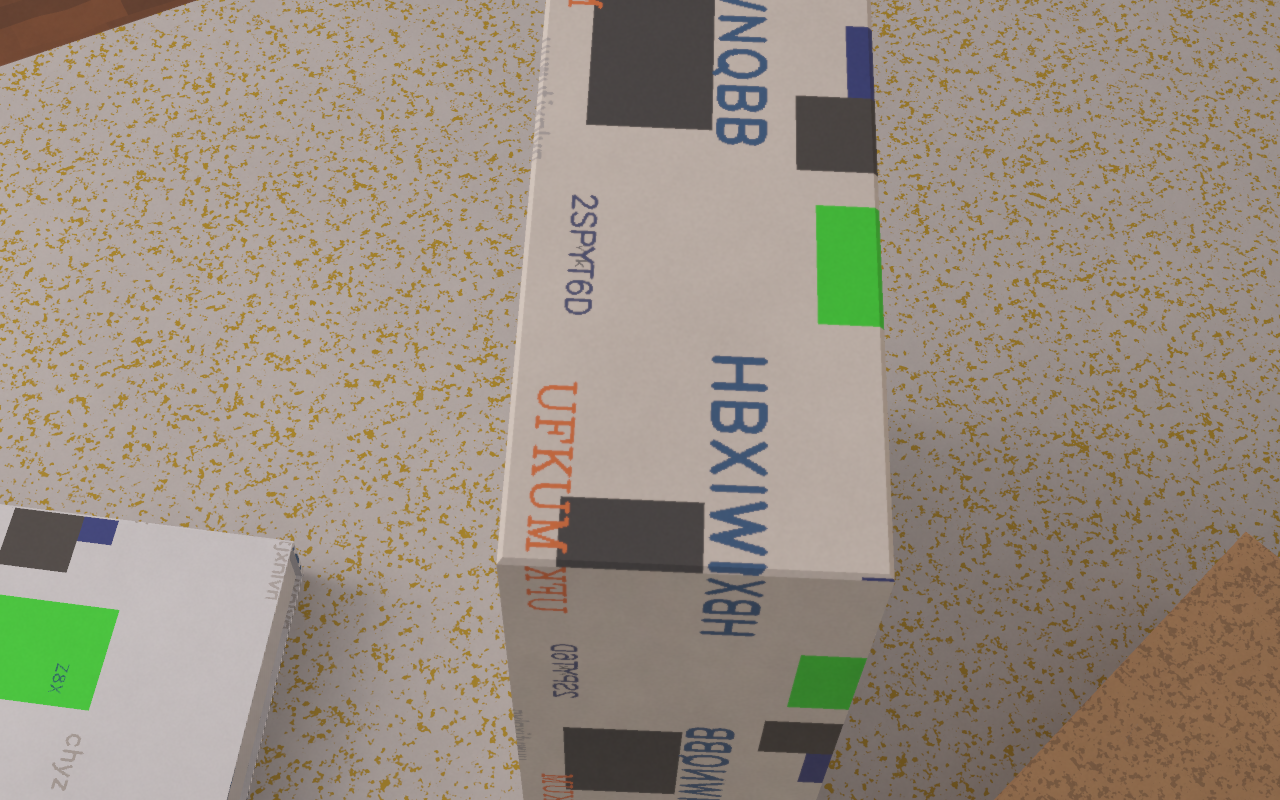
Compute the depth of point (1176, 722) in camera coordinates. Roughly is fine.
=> Point (1176, 722) sits 19 inches from the camera.
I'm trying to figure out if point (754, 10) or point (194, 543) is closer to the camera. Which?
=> Between point (754, 10) and point (194, 543), the lens is nearest to point (754, 10).
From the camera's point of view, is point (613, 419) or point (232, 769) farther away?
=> In this photo, of point (232, 769) and point (613, 419), the more distant one is point (232, 769).
